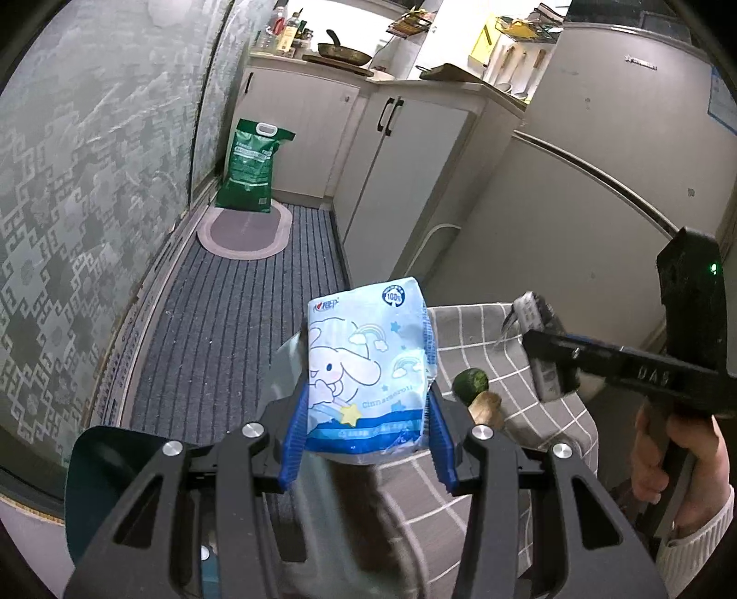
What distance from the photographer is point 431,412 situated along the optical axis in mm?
95

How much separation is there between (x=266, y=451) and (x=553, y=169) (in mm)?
471

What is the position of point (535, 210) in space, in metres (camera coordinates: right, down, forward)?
(0.260, -0.146, 0.362)

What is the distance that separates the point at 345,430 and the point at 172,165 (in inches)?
32.19

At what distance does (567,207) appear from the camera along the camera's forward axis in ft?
0.994

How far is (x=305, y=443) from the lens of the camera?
0.097 m

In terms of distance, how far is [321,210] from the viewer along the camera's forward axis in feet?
4.680

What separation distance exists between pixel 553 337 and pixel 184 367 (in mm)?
712

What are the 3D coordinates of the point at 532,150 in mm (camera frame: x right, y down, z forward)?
(277, -257, 358)

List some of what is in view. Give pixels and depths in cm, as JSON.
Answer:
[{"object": "light-blue cartoon tissue pack", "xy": [369, 369], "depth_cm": 10.7}, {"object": "ginger root", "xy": [487, 409], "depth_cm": 18.1}, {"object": "green lime", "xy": [471, 381], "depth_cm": 20.9}]

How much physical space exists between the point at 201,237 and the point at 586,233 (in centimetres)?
112.1

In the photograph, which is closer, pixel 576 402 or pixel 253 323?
pixel 576 402

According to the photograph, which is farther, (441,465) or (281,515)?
(281,515)

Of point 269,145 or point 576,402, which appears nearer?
point 576,402

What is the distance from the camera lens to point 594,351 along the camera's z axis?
0.121 meters

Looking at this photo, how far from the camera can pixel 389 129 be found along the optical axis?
77.4cm

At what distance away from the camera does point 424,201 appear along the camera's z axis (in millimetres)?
555

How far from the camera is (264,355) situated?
693 mm
